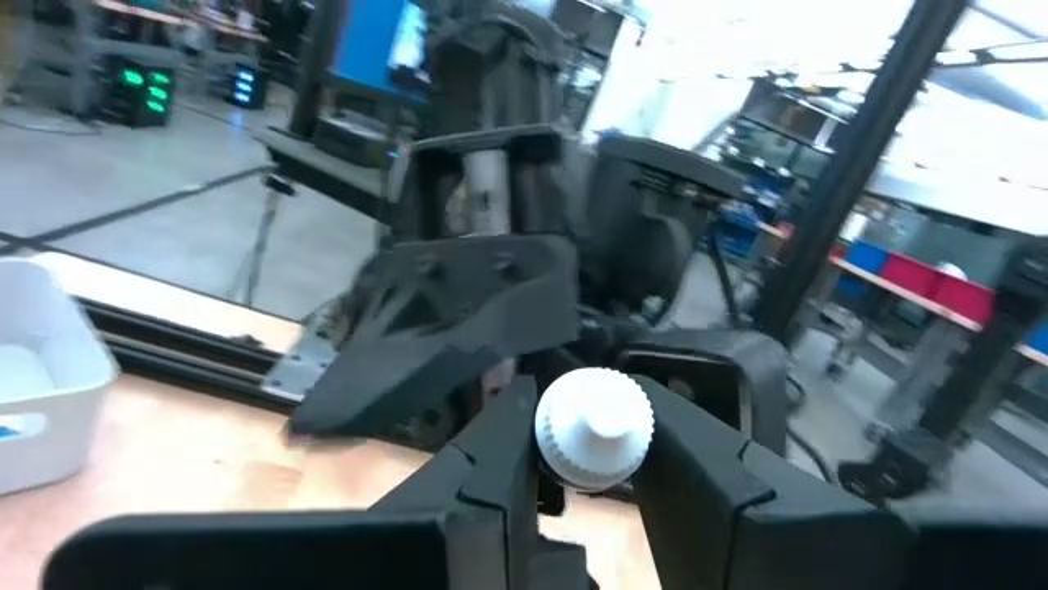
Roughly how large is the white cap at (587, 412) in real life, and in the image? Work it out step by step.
Actual size ≈ 1.9 cm
Opposite edges: (568, 374), (622, 481)
Size in the image = √((622 − 568)² + (481 − 374)²) = 120 px
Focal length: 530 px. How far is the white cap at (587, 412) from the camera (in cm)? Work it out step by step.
Distance = focal length × actual size / size in the image = 530 × 1.9 / 120 = 8.4 cm
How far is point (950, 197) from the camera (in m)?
4.077
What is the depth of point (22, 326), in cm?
44.2
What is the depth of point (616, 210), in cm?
22.6
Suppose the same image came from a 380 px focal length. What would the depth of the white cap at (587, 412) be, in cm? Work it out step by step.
Distance = focal length × actual size / size in the image = 380 × 1.9 / 120 = 6.0 cm
